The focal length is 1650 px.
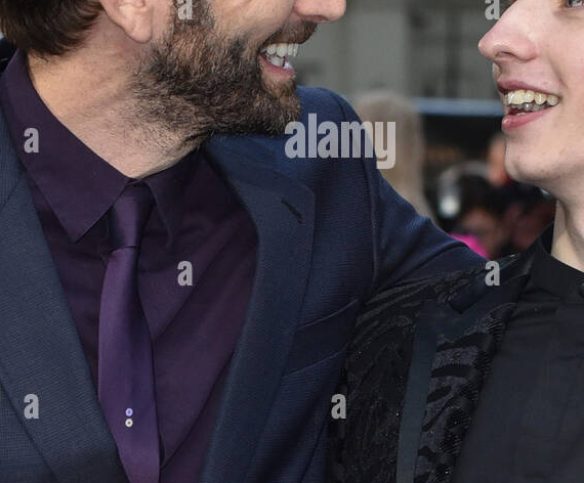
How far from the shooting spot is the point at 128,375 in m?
2.76

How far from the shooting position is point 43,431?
2.65m

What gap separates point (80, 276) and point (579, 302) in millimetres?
851

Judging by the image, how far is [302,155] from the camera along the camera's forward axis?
3235mm

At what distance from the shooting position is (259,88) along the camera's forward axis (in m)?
3.05

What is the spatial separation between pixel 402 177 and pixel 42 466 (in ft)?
14.6

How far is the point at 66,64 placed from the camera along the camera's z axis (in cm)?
303

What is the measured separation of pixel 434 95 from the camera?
20052mm

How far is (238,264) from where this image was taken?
2.97 m

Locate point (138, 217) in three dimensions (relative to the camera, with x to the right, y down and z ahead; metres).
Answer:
(-0.27, -0.04, 2.90)

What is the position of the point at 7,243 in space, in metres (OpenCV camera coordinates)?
(-0.47, 0.00, 2.76)

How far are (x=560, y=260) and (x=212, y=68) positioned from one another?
728 millimetres

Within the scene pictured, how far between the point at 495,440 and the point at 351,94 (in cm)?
1598

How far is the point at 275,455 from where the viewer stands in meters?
2.88

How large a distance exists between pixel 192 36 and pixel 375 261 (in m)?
0.57

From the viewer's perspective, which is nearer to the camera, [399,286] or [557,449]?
[557,449]

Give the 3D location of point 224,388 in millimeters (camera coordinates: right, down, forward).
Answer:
(-112, 246, 2777)

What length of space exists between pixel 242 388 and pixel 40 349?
1.12ft

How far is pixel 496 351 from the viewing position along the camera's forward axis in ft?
9.18
